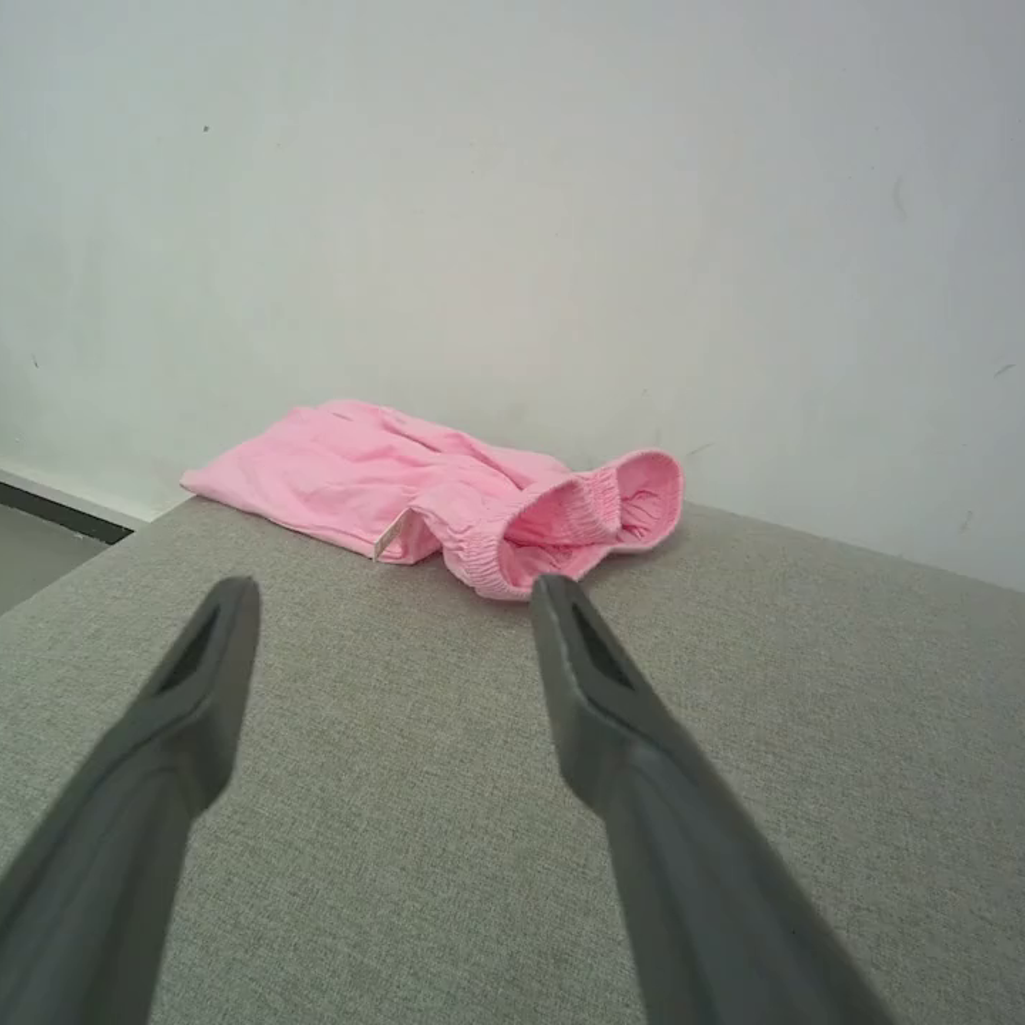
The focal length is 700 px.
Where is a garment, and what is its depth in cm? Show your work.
Position in the image: (358, 474)
Endpoints: (209, 464), (662, 538)
Span in the image = √((662 − 209)² + (538 − 464)²) = 459 px
Actual span ≈ 31.7 cm
Distance = focal length × actual span ÷ span in the image = 700 × 31.7 ÷ 459 = 48.3 cm
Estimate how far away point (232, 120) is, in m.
0.725
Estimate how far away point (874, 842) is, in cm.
26.2
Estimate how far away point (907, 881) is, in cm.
25.0
